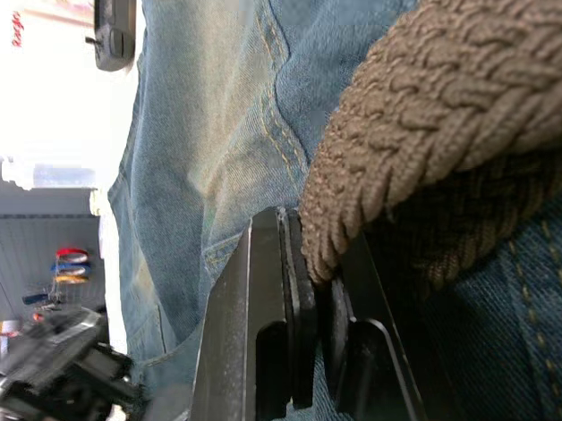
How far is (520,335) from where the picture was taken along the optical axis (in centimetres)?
6.6

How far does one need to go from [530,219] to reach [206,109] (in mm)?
147

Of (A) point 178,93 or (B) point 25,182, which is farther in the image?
(B) point 25,182

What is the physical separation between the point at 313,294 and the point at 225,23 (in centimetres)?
14.3

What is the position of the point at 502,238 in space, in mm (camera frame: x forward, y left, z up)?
(66, -42, -5)

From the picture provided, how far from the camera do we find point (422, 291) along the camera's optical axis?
0.238 ft

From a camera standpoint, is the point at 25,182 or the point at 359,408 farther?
the point at 25,182

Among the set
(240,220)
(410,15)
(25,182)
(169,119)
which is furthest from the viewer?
(25,182)

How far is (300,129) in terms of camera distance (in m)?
0.108

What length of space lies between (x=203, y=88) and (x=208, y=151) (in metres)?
0.038

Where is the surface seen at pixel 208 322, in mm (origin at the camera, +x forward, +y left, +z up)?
(65, 13, -21)

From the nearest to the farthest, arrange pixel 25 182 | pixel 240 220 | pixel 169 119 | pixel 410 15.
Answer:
pixel 410 15, pixel 240 220, pixel 169 119, pixel 25 182

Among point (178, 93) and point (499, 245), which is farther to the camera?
point (178, 93)

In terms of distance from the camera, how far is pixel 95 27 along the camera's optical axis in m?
0.446

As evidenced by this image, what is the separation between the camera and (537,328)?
2.52 inches

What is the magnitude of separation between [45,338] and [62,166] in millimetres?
518

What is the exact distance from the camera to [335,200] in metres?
0.061

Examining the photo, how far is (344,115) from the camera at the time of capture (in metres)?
0.066

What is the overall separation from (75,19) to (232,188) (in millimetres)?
568

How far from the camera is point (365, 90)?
0.204 feet

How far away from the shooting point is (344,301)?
5.8 cm

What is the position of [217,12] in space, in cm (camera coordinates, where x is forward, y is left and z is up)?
(16.6, 3.1, 9.5)
